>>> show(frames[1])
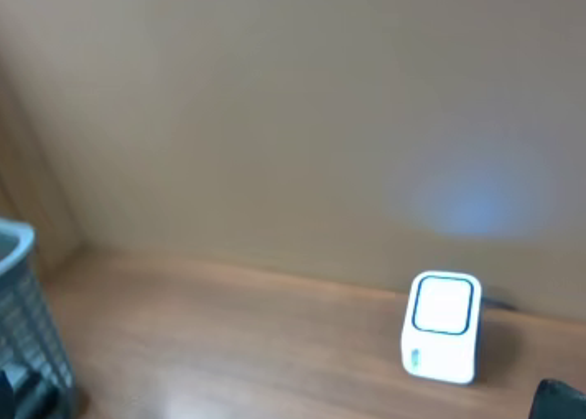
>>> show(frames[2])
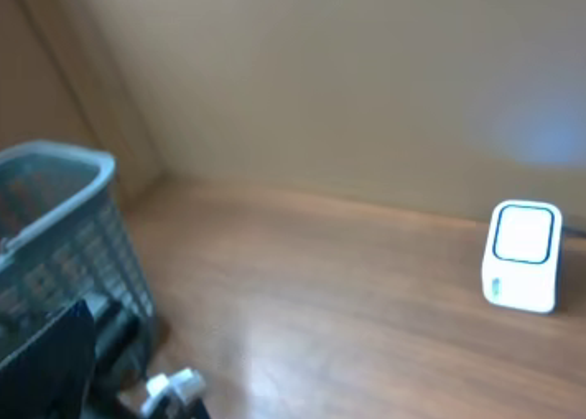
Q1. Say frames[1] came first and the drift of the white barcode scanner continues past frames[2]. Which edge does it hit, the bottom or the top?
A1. the top

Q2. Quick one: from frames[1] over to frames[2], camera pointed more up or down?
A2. down

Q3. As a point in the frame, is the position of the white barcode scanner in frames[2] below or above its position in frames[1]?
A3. above

